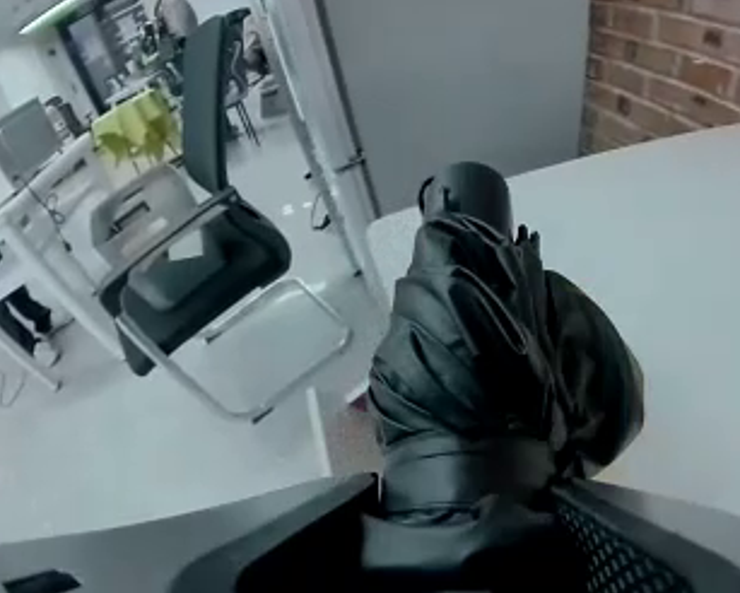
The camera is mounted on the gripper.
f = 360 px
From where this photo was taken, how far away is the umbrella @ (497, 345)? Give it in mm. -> 94
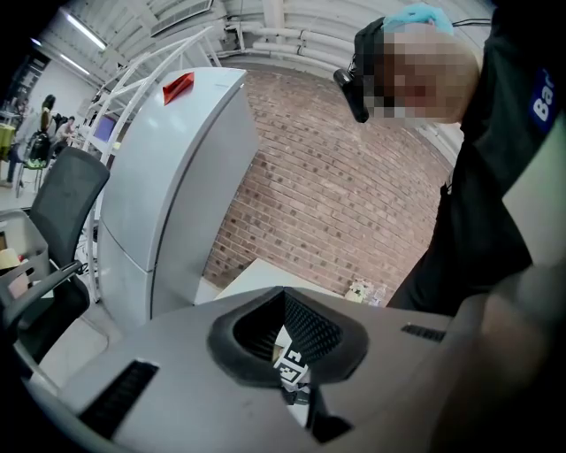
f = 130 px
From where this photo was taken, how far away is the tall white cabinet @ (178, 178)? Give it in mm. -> 367
